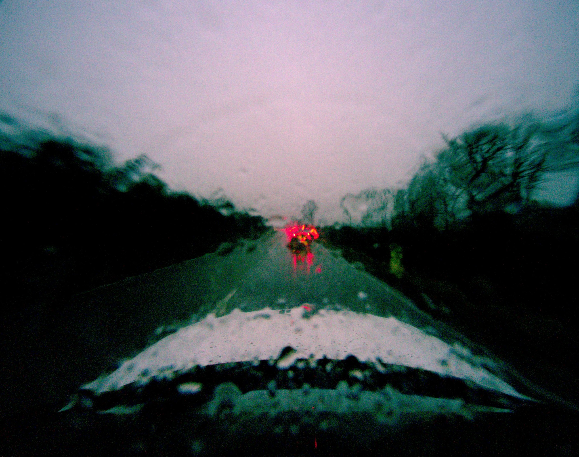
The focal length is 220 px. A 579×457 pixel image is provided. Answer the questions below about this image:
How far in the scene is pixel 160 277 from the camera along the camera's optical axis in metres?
7.02

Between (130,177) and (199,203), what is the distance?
8.33 meters

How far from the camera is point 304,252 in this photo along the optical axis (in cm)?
1681

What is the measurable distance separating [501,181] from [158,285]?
35.3 metres

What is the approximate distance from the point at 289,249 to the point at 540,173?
30332 millimetres

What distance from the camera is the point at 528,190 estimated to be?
25.2 metres

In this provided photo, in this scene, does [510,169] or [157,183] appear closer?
[157,183]

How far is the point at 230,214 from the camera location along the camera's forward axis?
36.3 meters

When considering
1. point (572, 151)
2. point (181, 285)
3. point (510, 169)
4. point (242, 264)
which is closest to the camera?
point (181, 285)

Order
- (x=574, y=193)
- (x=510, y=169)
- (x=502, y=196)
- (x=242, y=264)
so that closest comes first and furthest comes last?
1. (x=242, y=264)
2. (x=574, y=193)
3. (x=502, y=196)
4. (x=510, y=169)

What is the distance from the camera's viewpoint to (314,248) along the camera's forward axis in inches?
655

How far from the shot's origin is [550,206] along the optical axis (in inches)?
709

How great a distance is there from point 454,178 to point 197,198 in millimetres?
37167

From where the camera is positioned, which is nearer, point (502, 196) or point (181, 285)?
point (181, 285)

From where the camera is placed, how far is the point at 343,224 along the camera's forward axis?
35.4 meters

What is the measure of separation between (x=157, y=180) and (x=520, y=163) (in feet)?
120

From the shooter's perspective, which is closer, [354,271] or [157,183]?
[354,271]

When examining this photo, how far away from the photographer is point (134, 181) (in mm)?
16397

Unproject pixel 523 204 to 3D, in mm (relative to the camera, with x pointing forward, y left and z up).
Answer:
(25276, -26810, 2669)

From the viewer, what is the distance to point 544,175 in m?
24.0

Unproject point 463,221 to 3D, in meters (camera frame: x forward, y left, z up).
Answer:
(19.21, -15.03, 0.55)

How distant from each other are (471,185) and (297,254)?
34639 millimetres

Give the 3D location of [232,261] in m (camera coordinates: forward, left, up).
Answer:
(10.26, 2.89, -1.61)
